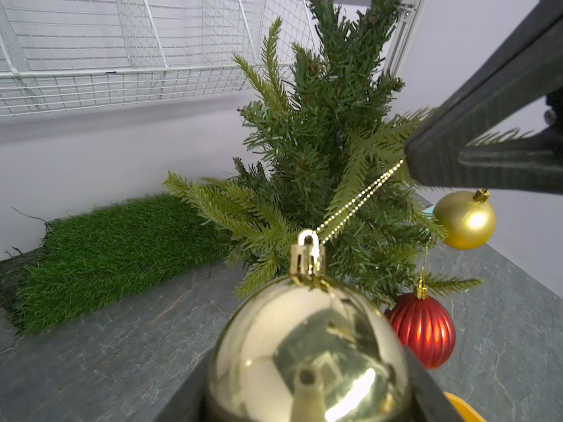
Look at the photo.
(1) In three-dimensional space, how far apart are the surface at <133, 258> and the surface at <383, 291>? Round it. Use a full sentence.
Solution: From the surface at <133, 258> to the surface at <383, 291> it is 15 inches.
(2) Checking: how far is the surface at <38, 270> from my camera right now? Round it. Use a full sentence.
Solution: From where the picture was taken, the surface at <38, 270> is about 15 inches away.
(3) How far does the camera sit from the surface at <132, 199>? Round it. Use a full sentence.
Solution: The distance from the camera to the surface at <132, 199> is 21 inches.
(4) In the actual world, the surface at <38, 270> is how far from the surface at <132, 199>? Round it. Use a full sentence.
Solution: Taking depth into account, the surface at <38, 270> and the surface at <132, 199> are 7 inches apart.
